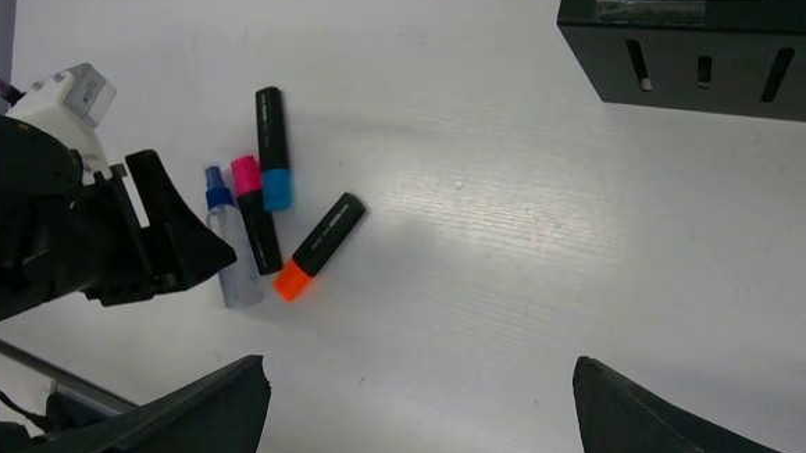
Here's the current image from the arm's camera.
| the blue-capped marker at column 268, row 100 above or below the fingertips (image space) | Above |
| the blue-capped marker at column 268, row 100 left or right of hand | Left |
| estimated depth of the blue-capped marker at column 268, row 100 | 46 cm |
